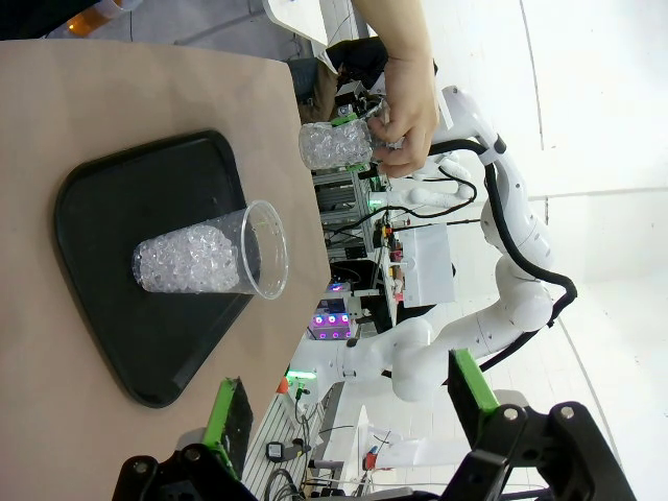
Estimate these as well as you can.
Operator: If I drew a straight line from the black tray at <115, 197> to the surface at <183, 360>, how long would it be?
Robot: 0.213 m
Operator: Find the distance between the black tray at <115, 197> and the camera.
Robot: 0.330 m
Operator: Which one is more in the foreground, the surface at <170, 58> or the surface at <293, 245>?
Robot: The surface at <170, 58>
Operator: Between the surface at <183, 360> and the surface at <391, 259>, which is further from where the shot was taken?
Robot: The surface at <391, 259>
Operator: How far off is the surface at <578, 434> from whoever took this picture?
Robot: 0.083 m
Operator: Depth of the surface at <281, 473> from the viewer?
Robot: 0.863 m
